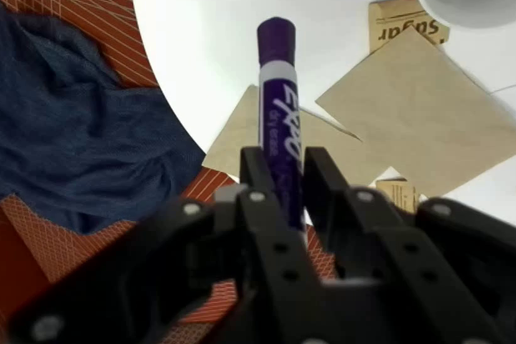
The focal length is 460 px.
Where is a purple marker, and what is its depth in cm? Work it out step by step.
Pixel: (280, 123)
Edge pixels: (259, 126), (299, 124)
Size in pixels = √((299 - 259)² + (126 - 124)²) = 40 px
Real size ≈ 1.6 cm
Depth = focal length × real size / size in pixels = 460 × 1.6 / 40 = 18.4 cm
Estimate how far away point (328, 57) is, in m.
0.412
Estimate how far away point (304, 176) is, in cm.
16.7
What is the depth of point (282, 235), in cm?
10.2
